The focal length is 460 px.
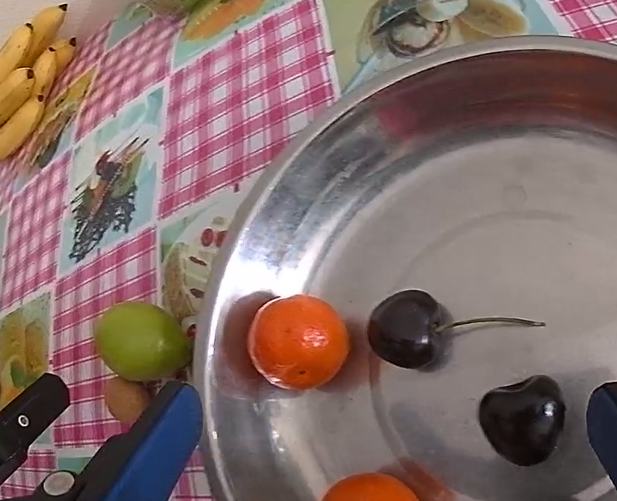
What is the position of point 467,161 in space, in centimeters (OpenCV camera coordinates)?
(6.5, -3.7, 18.0)

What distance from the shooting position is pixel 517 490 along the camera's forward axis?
133 millimetres

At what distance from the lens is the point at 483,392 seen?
0.151 metres

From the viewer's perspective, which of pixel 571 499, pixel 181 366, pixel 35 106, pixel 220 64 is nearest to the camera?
pixel 571 499

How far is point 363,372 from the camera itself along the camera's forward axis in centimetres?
17.7

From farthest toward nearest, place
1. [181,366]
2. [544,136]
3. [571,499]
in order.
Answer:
[181,366], [544,136], [571,499]

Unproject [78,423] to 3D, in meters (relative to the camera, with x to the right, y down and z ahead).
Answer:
(-0.156, 0.110, 0.261)

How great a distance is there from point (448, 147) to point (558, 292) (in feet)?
0.249

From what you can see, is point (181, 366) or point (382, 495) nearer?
point (382, 495)

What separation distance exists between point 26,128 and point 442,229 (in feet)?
1.635

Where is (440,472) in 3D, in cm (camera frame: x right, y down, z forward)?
(4.5, 8.2, 14.9)

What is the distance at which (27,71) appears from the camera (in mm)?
407

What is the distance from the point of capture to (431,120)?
18.1cm

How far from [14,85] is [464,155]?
18.91 inches

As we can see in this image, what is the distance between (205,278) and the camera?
0.237 meters

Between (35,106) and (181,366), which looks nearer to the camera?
(181,366)

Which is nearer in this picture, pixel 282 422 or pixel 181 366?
pixel 282 422

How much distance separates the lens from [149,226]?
275mm

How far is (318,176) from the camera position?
191mm

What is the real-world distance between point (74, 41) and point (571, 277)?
0.570 meters

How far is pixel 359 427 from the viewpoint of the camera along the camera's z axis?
170 mm

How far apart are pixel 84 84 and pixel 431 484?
48.1 cm

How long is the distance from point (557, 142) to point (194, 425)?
0.165 metres
